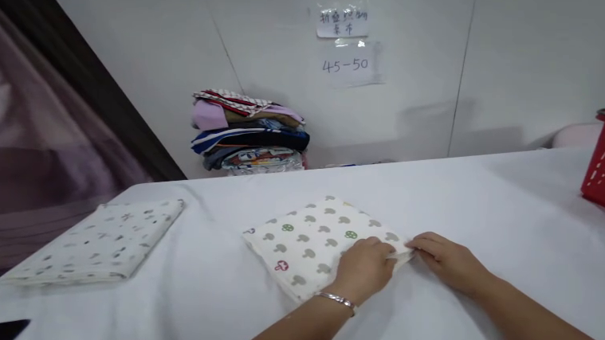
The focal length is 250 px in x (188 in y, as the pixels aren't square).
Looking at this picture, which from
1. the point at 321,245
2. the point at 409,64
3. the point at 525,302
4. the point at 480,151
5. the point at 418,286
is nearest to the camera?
the point at 525,302

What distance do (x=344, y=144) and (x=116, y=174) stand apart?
1316mm

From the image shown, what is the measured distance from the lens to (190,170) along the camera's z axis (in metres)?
1.410

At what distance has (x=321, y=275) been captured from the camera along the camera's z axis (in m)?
0.375

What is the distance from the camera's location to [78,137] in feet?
4.497

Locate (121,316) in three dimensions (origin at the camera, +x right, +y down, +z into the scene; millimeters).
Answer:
(-311, 336, 425)

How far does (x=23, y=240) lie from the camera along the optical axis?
1210 millimetres

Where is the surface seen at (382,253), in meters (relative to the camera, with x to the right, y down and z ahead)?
(0.115, 0.160, 0.329)

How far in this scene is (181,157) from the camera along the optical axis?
4.522 ft

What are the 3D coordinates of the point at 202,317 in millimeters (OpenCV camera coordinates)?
(-165, 323, 390)

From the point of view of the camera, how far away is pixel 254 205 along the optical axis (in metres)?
0.655

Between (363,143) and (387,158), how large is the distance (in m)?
0.197

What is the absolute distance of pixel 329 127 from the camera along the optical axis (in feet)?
4.424

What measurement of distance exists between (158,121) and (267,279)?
1188mm

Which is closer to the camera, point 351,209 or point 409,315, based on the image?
point 409,315

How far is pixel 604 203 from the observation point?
0.433 metres

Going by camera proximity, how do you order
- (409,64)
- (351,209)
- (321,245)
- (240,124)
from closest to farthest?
(321,245) → (351,209) → (240,124) → (409,64)

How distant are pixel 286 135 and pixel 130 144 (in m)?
1.056

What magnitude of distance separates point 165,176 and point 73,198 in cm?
53.5

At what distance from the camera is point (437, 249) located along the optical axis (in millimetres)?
341

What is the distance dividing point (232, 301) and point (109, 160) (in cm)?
146.1

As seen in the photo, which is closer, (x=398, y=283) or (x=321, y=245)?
(x=398, y=283)
